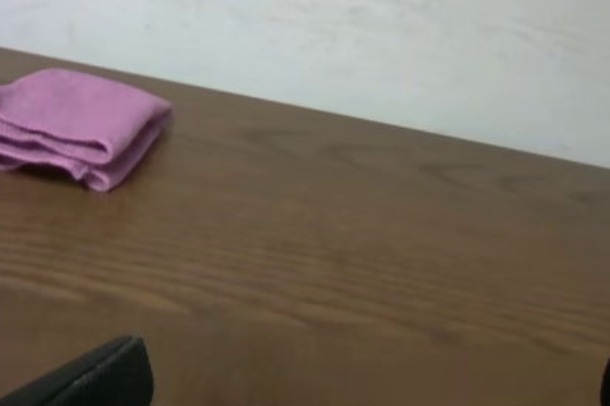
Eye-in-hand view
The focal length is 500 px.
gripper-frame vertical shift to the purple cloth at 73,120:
down by 4 cm
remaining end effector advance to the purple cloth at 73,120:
28 cm
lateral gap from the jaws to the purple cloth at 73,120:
left by 23 cm
